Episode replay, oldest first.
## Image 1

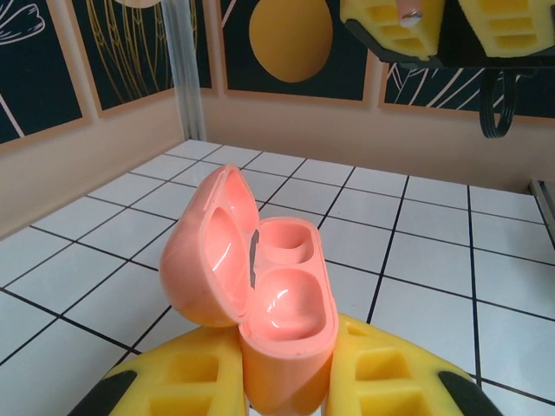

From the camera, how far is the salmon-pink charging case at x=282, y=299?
8.2 cm

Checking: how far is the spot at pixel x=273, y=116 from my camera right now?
77.0 cm

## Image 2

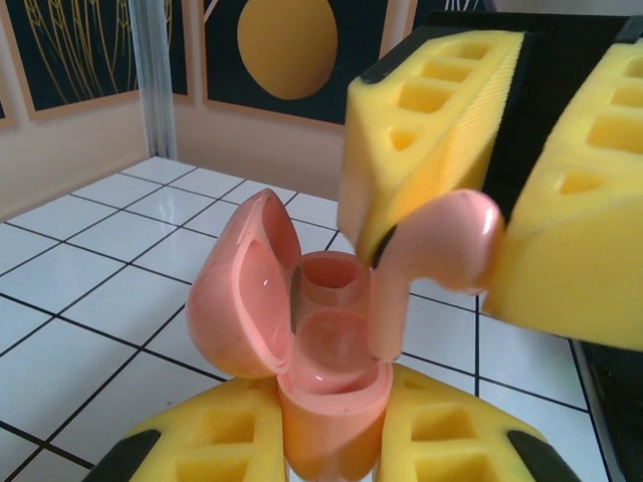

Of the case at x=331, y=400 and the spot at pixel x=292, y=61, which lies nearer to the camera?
the case at x=331, y=400

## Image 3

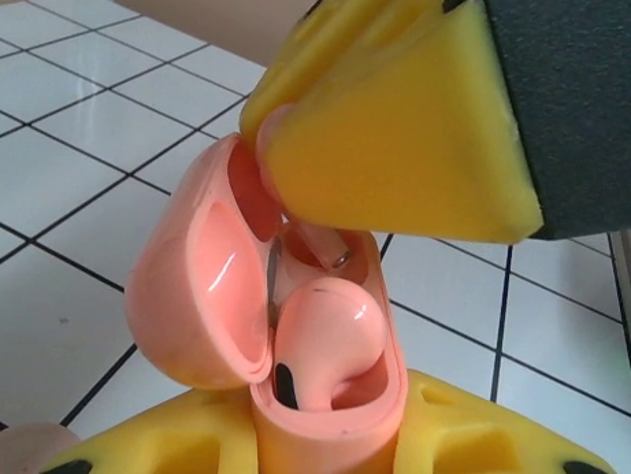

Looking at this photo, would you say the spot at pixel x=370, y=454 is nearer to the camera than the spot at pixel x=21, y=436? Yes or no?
yes

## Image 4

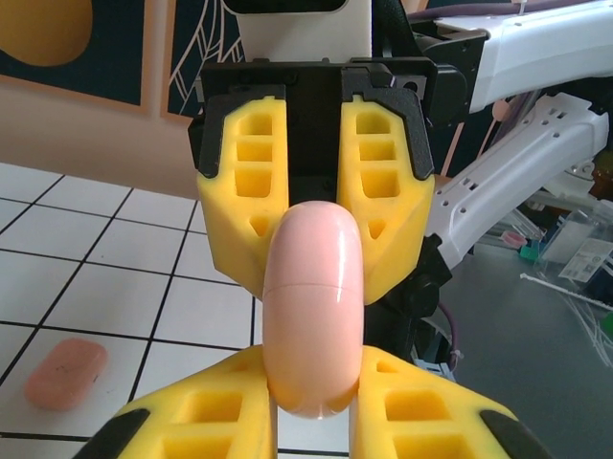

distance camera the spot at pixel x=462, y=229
35.8 cm

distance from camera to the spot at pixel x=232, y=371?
7.6 cm

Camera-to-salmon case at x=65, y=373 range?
29.8 cm

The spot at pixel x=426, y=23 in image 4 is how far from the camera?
26.5 cm

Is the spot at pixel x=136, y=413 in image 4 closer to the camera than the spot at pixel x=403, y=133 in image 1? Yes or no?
yes

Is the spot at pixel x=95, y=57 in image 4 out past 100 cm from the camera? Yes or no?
no

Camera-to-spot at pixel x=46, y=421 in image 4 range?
28.4 cm

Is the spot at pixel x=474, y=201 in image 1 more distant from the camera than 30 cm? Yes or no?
yes

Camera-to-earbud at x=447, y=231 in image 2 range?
5.3 cm

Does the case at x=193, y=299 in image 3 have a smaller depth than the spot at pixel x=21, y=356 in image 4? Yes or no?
yes

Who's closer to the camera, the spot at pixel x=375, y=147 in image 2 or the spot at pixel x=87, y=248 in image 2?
the spot at pixel x=375, y=147 in image 2

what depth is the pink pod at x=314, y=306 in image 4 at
6.9 cm

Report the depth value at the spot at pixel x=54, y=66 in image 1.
54.1 cm

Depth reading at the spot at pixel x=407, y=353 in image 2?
39.3 cm

